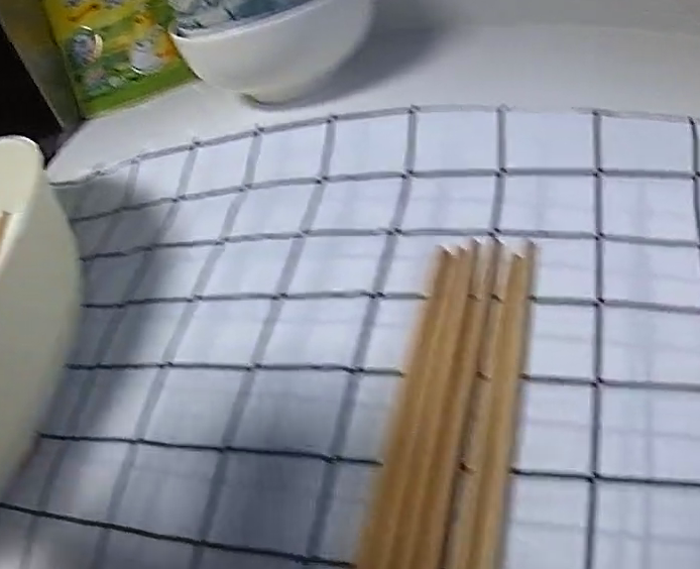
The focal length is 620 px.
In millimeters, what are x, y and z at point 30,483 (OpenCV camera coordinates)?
(-158, 83, 261)

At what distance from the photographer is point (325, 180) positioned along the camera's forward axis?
0.335 metres

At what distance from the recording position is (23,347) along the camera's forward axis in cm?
25.3

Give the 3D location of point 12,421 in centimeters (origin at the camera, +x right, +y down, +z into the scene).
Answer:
(-15.6, 5.0, 24.9)

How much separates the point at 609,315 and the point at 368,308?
0.332 ft

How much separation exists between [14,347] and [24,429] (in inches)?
1.58

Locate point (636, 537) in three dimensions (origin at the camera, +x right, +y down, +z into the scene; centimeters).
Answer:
(9.2, 7.9, 17.2)

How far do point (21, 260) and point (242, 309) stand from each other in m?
0.108

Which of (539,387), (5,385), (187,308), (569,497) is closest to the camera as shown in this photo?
(569,497)

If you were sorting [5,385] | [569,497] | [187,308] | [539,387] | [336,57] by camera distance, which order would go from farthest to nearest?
1. [336,57]
2. [187,308]
3. [5,385]
4. [539,387]
5. [569,497]

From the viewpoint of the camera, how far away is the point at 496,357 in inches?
9.07

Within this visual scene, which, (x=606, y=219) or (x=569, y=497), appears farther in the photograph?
(x=606, y=219)

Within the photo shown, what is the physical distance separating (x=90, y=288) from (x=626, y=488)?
30.0 centimetres

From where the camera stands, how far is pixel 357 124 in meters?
0.336

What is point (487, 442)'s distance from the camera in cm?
20.7

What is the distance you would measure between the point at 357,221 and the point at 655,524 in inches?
7.77

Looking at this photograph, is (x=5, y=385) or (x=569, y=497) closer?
(x=569, y=497)

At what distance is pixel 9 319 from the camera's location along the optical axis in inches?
9.59

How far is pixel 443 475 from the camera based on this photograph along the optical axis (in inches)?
8.00

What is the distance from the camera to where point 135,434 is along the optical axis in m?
0.260

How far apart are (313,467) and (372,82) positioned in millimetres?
283

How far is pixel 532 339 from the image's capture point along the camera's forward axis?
235mm

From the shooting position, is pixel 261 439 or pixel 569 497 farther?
pixel 261 439
